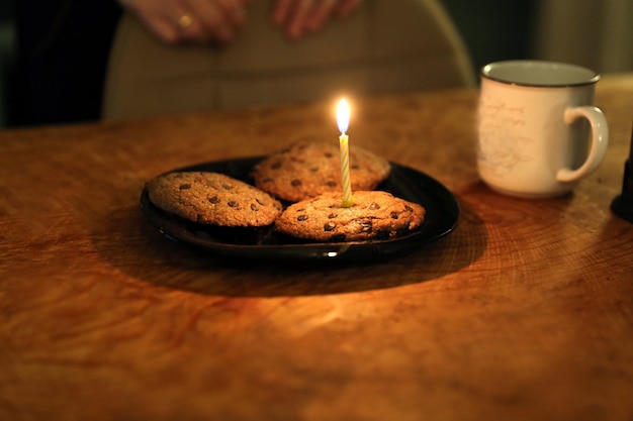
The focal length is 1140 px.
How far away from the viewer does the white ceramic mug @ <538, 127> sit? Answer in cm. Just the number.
82.2

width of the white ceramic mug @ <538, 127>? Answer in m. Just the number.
0.094

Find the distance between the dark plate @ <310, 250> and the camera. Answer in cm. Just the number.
69.0

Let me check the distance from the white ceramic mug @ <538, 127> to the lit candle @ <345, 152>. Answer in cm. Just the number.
15.9

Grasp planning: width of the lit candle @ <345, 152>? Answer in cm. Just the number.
0.5

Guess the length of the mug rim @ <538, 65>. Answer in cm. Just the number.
9.0

